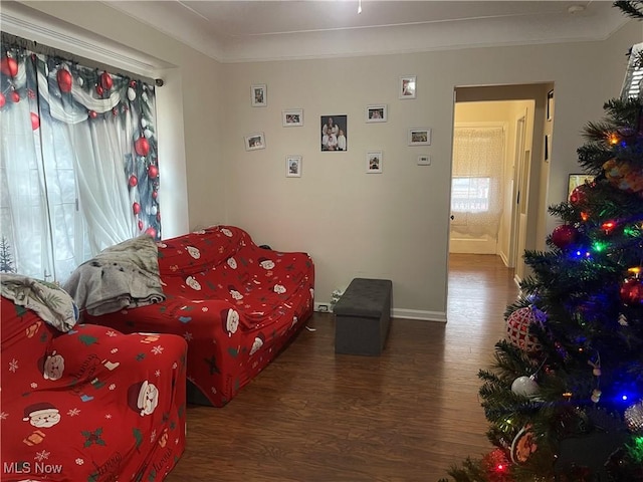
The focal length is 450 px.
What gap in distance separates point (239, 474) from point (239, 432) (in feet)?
1.08

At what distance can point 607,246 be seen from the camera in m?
1.16

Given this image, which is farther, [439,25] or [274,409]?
[439,25]

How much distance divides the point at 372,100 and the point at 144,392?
305 cm

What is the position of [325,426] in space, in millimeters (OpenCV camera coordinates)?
(19, 1007, 2422)

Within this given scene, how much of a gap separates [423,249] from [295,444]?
7.52 ft

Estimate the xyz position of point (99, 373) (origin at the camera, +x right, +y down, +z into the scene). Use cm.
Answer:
(-96, 57, 194)

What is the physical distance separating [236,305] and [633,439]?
249 cm

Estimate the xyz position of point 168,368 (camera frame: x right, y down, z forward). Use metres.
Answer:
(-0.69, 0.57, 1.99)

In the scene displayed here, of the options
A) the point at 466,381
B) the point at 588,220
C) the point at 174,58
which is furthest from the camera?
the point at 174,58

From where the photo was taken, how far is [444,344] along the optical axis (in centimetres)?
353

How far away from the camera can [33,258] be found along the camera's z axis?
8.39 feet

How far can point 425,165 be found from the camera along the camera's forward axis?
394cm

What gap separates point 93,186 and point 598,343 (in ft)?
9.81

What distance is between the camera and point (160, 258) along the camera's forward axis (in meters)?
2.99

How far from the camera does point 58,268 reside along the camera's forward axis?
2.74 meters

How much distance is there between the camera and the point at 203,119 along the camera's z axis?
13.1 feet

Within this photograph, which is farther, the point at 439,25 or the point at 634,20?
the point at 439,25

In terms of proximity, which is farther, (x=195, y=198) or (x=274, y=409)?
(x=195, y=198)

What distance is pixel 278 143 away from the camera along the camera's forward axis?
13.9ft

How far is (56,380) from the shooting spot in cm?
194

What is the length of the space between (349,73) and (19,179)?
106 inches

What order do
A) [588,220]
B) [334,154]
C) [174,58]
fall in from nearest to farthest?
1. [588,220]
2. [174,58]
3. [334,154]
